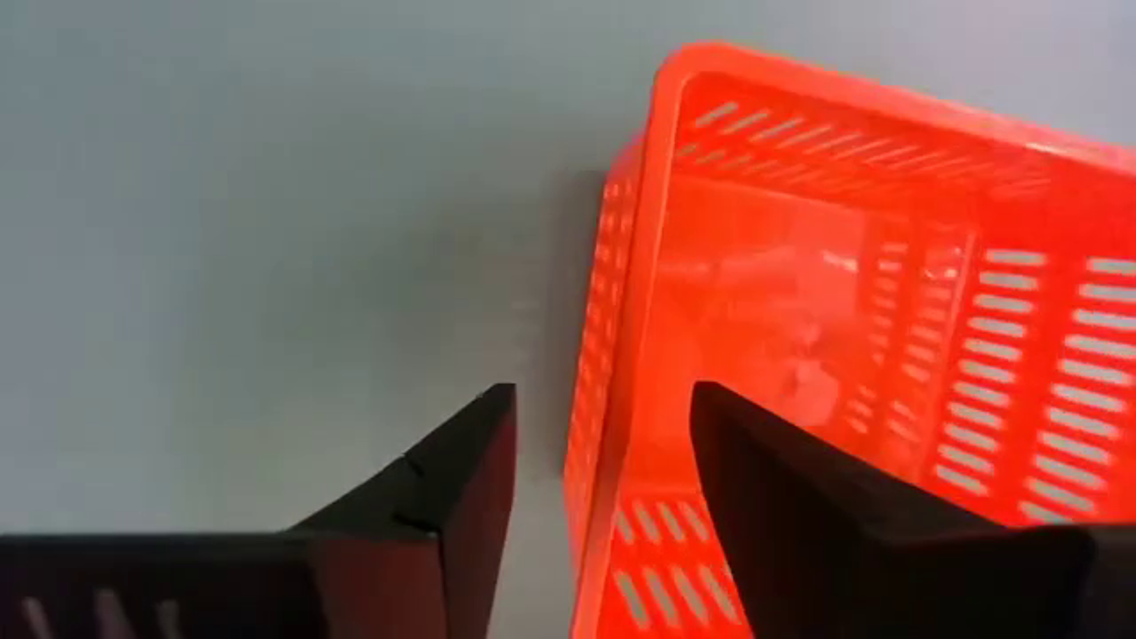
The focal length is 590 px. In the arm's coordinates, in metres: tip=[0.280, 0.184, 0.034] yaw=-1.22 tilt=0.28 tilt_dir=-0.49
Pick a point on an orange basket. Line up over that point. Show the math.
Orange basket: pixel (865, 242)
Going straight down, the gripper lands at: (579, 372)
Gap right in the image ≈ 0.088 m
Gap up in the image ≈ 0.030 m
Image right, in the arm's axes = (cos(yaw), sin(yaw)) = (cos(-1.22), sin(-1.22)) = (0.344, -0.939)
Image up, in the arm's axes = (-sin(yaw), cos(yaw)) = (0.939, 0.344)
Move = gap right * image right + gap up * image up = 0.088 * (0.344, -0.939) + 0.030 * (0.939, 0.344) = (0.058, -0.072) m
Target = tip + move = (0.280, 0.184) + (0.058, -0.072) = (0.338, 0.112) m
Length of the move = sqrt(0.058^2 + (-0.072)^2) = 0.092 m
Lined up already (within 0.02 m)? 0.092 >= 0.02, so no
